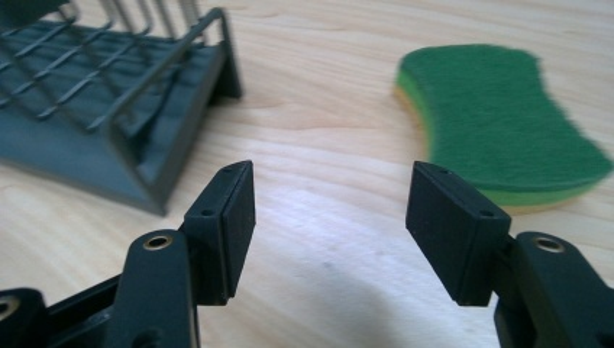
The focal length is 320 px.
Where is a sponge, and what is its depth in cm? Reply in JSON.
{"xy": [504, 139], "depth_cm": 13.9}
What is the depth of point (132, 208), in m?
0.16
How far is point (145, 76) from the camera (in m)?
0.13
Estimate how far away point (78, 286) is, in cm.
13.8
